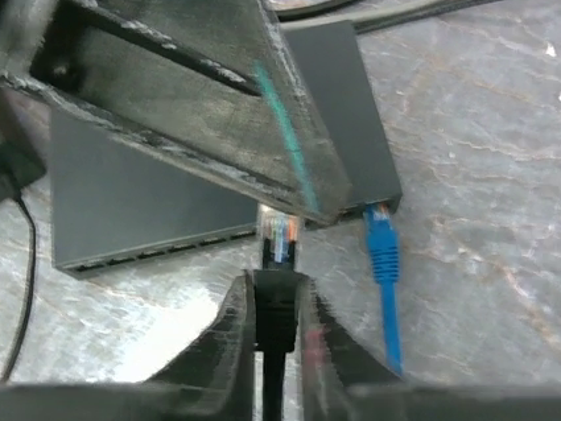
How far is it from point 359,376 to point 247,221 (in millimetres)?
152

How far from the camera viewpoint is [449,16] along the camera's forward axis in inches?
11.32

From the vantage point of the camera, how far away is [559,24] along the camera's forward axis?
0.915ft

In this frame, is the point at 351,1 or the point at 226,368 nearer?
the point at 226,368

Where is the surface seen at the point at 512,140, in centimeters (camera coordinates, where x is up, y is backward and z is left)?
(3.5, -25.6, -11.6)

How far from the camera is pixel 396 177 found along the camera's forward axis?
228 mm

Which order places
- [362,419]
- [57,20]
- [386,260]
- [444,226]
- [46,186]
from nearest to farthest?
1. [362,419]
2. [57,20]
3. [386,260]
4. [444,226]
5. [46,186]

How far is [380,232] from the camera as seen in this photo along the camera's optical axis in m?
0.23

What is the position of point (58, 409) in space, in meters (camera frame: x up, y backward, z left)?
(-0.013, -0.034, 0.015)

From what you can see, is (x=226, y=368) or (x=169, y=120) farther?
(x=169, y=120)

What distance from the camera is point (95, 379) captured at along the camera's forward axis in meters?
0.23

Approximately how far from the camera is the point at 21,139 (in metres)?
0.27

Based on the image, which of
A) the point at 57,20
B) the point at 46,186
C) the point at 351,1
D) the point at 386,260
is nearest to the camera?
the point at 57,20

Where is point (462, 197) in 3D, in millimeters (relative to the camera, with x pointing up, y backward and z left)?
(6, -247, -88)

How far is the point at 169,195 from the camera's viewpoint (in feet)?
0.77

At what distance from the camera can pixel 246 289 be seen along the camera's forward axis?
13.2 cm

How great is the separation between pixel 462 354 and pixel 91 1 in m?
0.19

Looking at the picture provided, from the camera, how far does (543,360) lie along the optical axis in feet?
0.71

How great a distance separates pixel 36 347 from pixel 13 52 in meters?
0.17

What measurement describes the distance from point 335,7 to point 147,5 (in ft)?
0.64

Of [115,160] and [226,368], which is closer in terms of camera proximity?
[226,368]

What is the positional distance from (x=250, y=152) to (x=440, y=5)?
21.3 cm
